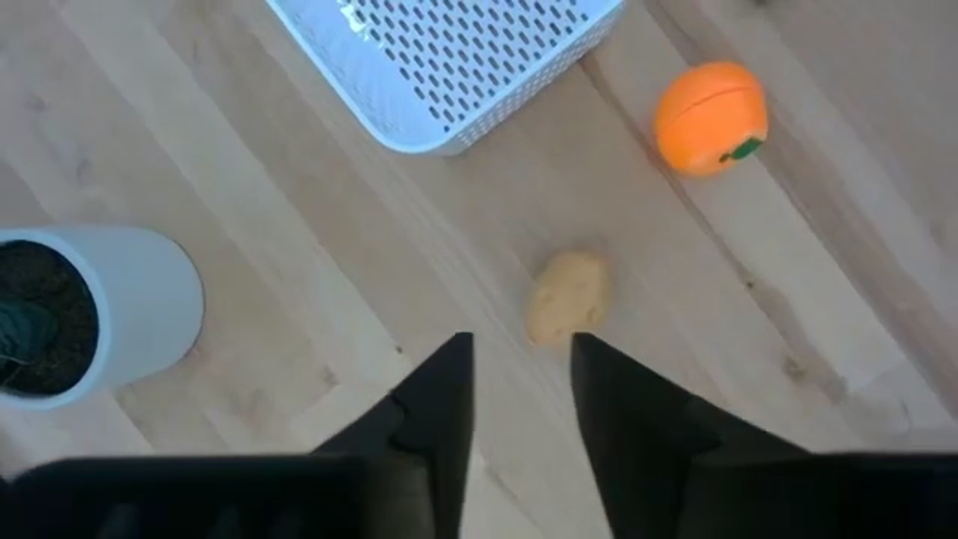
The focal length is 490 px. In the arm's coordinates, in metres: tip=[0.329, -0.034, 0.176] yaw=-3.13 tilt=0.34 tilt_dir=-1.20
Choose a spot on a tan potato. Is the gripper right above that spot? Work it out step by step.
Tan potato: at (571, 301)
Where the gripper would land: (537, 299)
Offset right in the image ≈ 0.018 m
Offset up in the image ≈ -0.001 m
Image right, in the arm's axes = (cos(yaw), sin(yaw)) = (cos(-3.13), sin(-3.13)) = (-1.000, -0.012)
Image up, in the arm's axes = (-sin(yaw), cos(yaw)) = (0.012, -1.000)
Move = offset right × image right + offset up × image up = 0.018 × (-1.000, -0.012) + (-0.001) × (0.012, -1.000) = (-0.018, 0.001) m
New position = tip + move = (0.329, -0.034) + (-0.018, 0.001) = (0.311, -0.033) m
Distance to move = √((-0.018)² + 0.001²) = 0.018 m
Lined up (within 0.02 m)? 0.018 < 0.02, so yes
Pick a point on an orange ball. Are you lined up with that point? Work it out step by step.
Orange ball: at (710, 114)
Where the gripper would land: (537, 299)
Offset right in the image ≈ 0.082 m
Offset up in the image ≈ 0.091 m
Image right, in the arm's axes = (cos(yaw), sin(yaw)) = (cos(-3.13), sin(-3.13)) = (-1.000, -0.012)
Image up, in the arm's axes = (-sin(yaw), cos(yaw)) = (0.012, -1.000)
Move = offset right × image right + offset up × image up = 0.082 × (-1.000, -0.012) + 0.091 × (0.012, -1.000) = (-0.081, -0.092) m
New position = tip + move = (0.329, -0.034) + (-0.081, -0.092) = (0.248, -0.126) m
Distance to move = √((-0.081)² + (-0.092)²) = 0.123 m
Lined up (within 0.02 m)? 0.123 ≥ 0.02, so no
